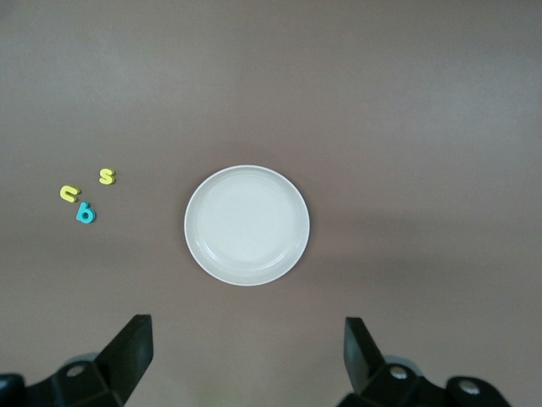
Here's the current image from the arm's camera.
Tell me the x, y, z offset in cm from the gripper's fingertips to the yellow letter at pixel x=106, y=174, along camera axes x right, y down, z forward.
(-25.3, -10.8, 35.1)
